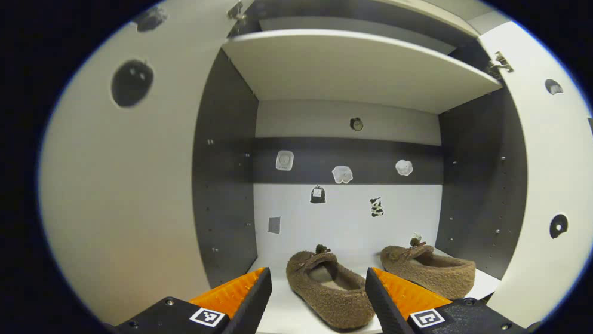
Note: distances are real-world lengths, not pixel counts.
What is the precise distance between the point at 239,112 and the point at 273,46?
0.137 m

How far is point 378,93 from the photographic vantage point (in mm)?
358

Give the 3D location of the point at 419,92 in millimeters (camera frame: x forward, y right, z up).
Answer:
(318, 252, 191)

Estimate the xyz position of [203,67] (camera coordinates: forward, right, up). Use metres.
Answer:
(0.152, -0.097, 0.117)

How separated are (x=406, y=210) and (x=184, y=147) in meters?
0.461

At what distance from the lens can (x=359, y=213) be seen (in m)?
0.404

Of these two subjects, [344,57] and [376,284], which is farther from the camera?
[344,57]

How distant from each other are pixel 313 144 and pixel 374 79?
20.3 centimetres

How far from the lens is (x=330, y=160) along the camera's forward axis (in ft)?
1.343

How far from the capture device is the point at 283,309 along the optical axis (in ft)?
0.681

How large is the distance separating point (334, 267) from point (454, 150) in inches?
15.94

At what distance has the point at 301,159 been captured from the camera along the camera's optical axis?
412 mm

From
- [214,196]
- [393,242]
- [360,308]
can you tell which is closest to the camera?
[360,308]

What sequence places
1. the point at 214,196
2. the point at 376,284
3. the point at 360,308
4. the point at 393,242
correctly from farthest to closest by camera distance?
the point at 393,242 → the point at 214,196 → the point at 360,308 → the point at 376,284

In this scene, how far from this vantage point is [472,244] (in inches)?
9.34

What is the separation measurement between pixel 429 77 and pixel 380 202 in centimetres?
32.8

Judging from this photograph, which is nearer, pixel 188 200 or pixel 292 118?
pixel 188 200

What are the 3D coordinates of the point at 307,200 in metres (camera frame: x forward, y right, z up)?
(0.409, 0.023, -0.082)

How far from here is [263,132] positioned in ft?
1.376

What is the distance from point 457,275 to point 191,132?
1.215ft

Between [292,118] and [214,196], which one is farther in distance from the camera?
[292,118]

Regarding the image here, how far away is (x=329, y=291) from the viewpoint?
0.572ft

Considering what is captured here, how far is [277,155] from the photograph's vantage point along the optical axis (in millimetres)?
414
